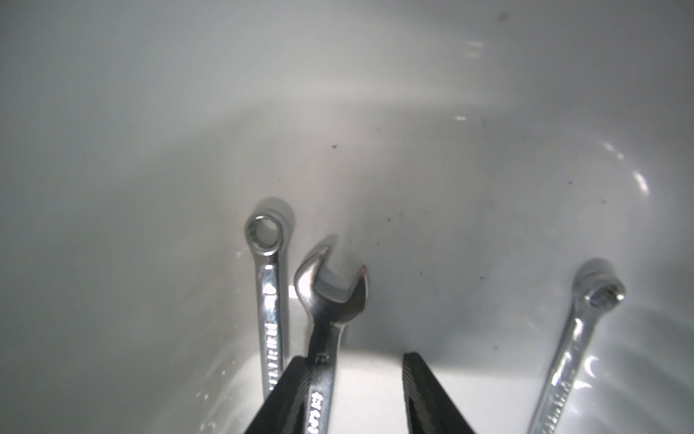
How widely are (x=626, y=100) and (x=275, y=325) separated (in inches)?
5.26

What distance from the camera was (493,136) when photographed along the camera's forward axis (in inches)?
2.96

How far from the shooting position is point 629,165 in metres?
0.075

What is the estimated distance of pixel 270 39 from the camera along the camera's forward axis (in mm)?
71

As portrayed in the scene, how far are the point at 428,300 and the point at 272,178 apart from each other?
7.0cm

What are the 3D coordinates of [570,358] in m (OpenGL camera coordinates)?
(0.087, -0.050, -0.096)

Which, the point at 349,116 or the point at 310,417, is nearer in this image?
the point at 349,116

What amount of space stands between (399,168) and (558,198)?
0.174 feet

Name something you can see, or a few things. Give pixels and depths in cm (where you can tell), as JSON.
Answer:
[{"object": "open-ended wrench", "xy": [330, 313], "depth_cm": 9.1}, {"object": "ring-ended wrench", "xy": [268, 286]}]

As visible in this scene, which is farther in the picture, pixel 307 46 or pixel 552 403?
pixel 552 403

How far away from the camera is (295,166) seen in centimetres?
8.1

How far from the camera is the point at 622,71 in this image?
0.069m

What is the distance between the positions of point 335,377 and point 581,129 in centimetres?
11.9

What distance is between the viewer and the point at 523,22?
0.067m

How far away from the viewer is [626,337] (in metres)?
0.092

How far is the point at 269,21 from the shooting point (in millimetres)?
70

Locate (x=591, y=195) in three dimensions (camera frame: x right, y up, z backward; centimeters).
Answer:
(7.8, 0.9, -7.8)
